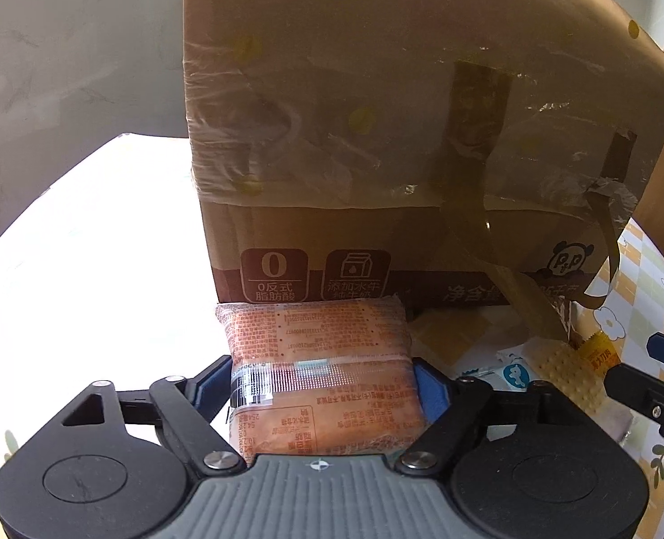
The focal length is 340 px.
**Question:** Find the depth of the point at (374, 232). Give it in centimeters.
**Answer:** 16.6cm

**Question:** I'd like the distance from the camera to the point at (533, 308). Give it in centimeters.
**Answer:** 13.1cm

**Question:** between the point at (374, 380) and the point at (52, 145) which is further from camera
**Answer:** the point at (52, 145)

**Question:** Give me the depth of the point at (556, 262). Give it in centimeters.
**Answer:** 19.6cm

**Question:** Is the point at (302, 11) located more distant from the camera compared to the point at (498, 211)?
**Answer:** nope

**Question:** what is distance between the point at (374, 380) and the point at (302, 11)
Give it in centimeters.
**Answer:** 13.3cm

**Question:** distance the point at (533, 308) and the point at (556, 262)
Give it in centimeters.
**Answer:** 9.5cm

